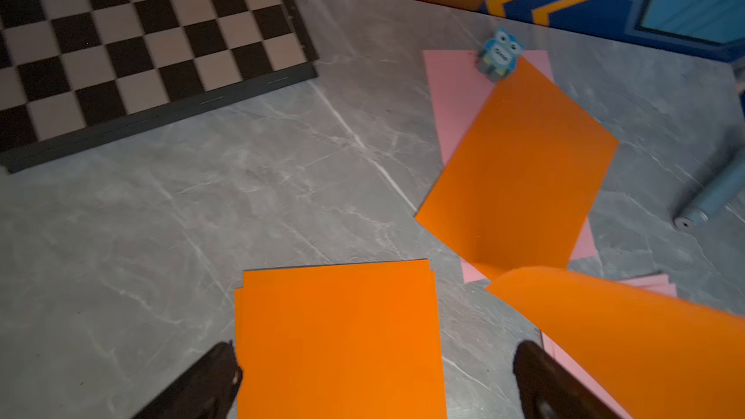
How far must the end effector travel sideways and vertically to aim directly at the pink sheet located at (453, 108)? Answer in a sentence.
Lining the jaws up with the pink sheet located at (453, 108) requires a translation of 0.104 m to the right and 0.003 m up.

offset fingertips→the owl eraser located at (500, 53), gripper frame, all three axes
Answer in a sentence.
My fingers reach the owl eraser located at (500, 53) once I move 0.173 m to the right, 0.066 m up and 0.389 m forward.

my fingertips and the chessboard located at (135, 49), less than 0.24 m apart? Reply YES or NO.
NO.

How far in front of the tool tip does the pink sheet located at (453, 108) sit along the gripper's pointing direction, ignoring sideways offset? Answer in a sentence.
Depth-wise, along the approach, the pink sheet located at (453, 108) lies in front of the fingers by 0.344 m.

